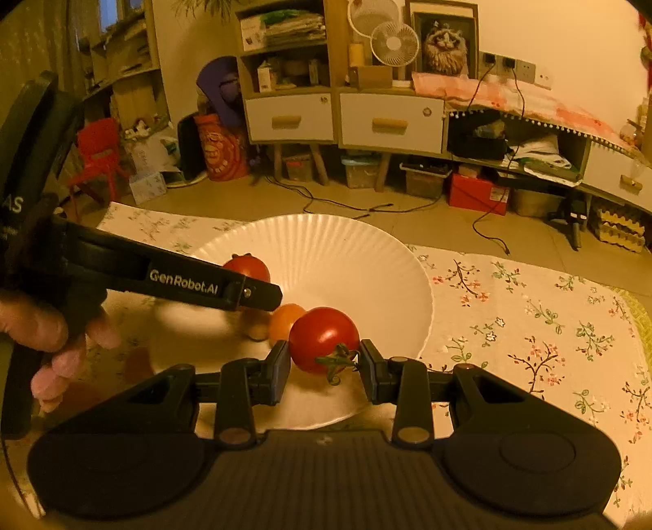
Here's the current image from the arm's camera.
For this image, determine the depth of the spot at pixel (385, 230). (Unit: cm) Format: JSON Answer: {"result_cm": 93.4}
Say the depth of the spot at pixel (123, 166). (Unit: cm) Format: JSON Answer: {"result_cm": 134.0}
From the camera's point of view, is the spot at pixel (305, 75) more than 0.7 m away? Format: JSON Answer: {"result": true}
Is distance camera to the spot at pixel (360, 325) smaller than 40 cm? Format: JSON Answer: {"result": true}
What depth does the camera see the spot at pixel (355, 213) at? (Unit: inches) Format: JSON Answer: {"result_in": 40.3}
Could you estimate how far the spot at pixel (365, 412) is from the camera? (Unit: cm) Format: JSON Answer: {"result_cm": 17.7}
